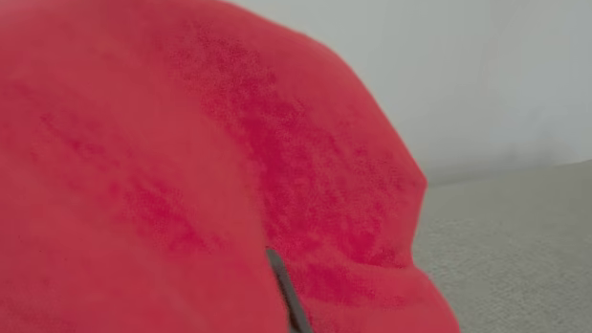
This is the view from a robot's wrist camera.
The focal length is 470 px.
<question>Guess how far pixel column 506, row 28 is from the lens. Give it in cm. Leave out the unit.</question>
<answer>50.8</answer>
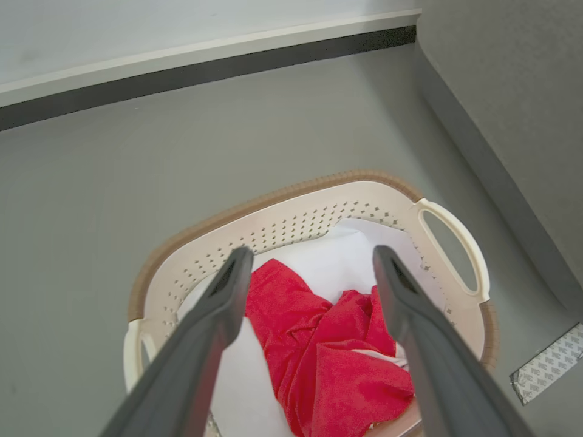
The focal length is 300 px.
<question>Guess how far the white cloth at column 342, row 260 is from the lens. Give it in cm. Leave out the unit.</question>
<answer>37.7</answer>
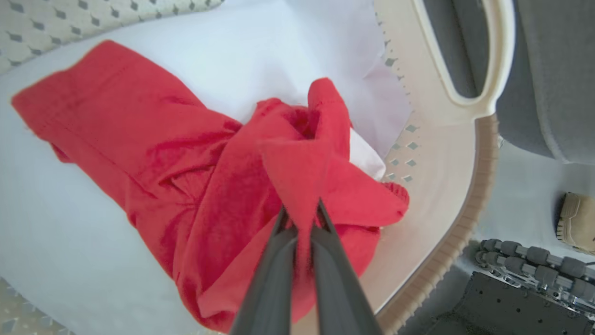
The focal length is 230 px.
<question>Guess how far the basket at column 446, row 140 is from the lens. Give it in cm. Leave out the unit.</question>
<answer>15.0</answer>
